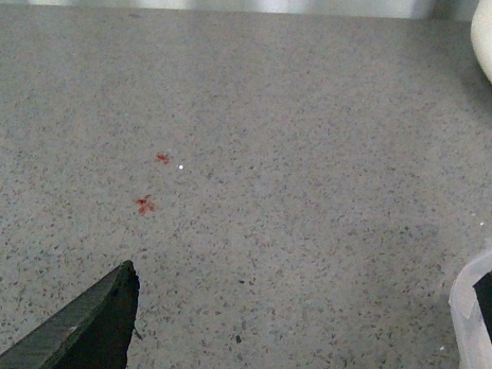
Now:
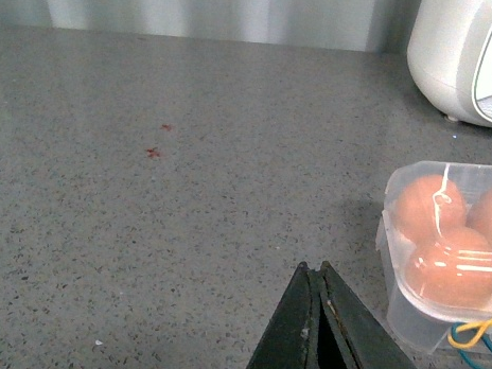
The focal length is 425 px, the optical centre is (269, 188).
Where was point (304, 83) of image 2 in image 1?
[338, 73]
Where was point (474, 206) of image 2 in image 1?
out of view
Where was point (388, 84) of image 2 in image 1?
[444, 69]
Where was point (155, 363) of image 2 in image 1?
out of view
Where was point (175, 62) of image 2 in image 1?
[176, 48]
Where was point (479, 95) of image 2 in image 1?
out of view
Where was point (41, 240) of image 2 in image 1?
out of view
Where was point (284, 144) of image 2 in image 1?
[320, 180]
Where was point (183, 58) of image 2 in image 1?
[186, 42]
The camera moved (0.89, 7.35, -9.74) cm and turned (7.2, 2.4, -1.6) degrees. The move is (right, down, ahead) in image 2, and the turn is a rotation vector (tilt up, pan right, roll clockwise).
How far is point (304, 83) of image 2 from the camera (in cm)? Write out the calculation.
Same point in image 1: (338, 73)
Lens distortion: small
Without the rotation = (338, 73) rotated by (-7.2, -2.4, 1.6) degrees = (321, 131)
Shift in y = 131 − 83 = 48 px
Pixels from centre = 131 − 188 = -57 px
Depth = (focal length × move down − pixels from centre × move ahead) ÷ shift = (425 × 7.35 − (-57) × (-9.74)) ÷ 48 = (3123.75 − 555.18) ÷ 48 = 2568.57 ÷ 48 = 53.5 cm
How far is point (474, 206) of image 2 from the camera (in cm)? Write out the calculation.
Same point in image 1: out of view, so can't triangulate
Estimated depth ≈ 23.5 cm
